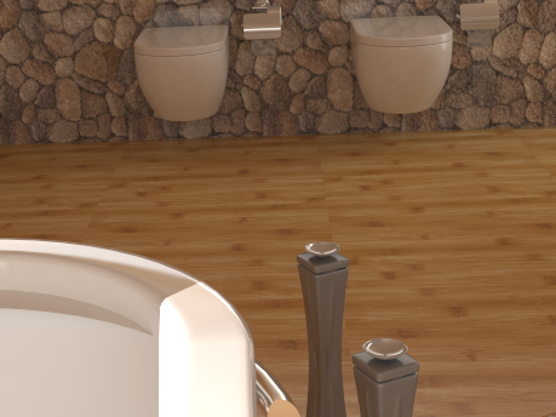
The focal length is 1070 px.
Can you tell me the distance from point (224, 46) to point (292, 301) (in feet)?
4.83

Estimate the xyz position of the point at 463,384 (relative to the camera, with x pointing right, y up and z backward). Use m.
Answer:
(0.43, -0.41, -2.62)

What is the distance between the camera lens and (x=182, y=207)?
388 centimetres

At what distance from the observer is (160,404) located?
1430 mm

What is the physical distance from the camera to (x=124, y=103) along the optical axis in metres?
4.68

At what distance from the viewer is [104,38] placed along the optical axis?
458 cm

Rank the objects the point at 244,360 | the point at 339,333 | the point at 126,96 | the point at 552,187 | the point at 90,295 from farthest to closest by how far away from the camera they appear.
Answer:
the point at 126,96 > the point at 552,187 > the point at 339,333 > the point at 90,295 > the point at 244,360

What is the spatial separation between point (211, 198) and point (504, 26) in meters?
1.52

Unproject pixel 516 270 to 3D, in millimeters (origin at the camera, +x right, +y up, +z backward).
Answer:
(692, -179, -3265)

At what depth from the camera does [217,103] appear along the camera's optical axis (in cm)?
438

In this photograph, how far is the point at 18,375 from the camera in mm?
1597

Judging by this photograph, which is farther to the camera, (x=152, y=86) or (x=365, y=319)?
(x=152, y=86)

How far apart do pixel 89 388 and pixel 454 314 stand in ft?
5.30

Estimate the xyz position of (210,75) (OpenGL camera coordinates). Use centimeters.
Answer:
(-26, 52, -419)

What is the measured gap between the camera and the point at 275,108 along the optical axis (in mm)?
4695

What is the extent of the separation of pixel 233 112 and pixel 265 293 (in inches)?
67.1

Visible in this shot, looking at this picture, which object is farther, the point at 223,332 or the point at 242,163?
the point at 242,163

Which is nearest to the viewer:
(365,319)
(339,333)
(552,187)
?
(339,333)

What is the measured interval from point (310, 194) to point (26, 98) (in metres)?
1.48

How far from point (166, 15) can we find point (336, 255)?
2626mm

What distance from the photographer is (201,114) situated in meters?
4.35

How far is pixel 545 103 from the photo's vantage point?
4.70 metres

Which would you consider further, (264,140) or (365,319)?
(264,140)
